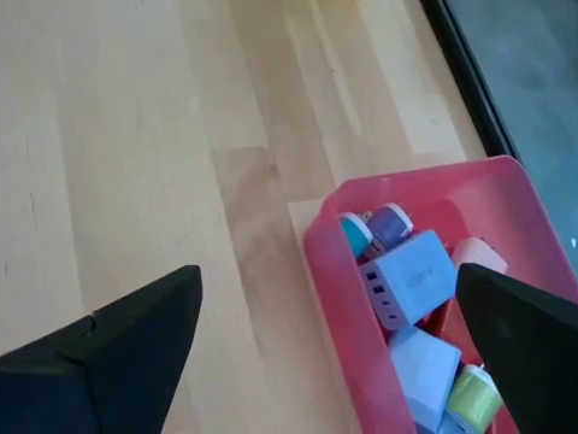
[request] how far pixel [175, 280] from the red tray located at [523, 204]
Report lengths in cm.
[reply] 30.6 centimetres
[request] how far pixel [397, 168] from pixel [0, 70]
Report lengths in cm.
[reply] 30.1 centimetres
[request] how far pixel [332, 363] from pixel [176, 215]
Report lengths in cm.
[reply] 14.5 centimetres
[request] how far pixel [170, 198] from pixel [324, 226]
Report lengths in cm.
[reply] 10.4 centimetres
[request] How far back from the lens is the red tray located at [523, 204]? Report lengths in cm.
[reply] 31.0 centimetres
